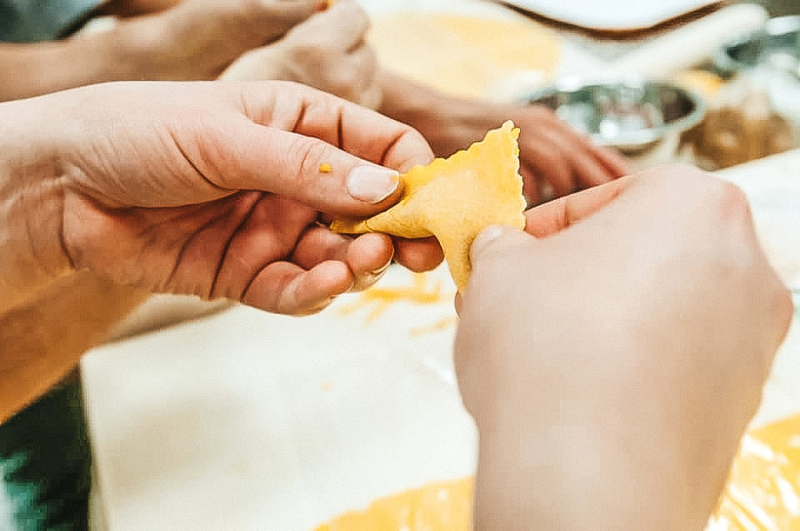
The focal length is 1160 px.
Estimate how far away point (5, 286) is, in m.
0.687
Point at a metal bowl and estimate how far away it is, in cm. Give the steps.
Position in the image: (623, 111)
Edges: (526, 99), (700, 119)
Size in pixels = sqrt((700 - 526)^2 + (119 - 99)^2) = 175 px
Actual size ≈ 17.0 cm
Depth = focal length * actual size / size in pixels = 1160 * 17.0 / 175 = 112.7 cm
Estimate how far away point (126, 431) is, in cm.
75.8
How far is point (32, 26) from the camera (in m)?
1.057
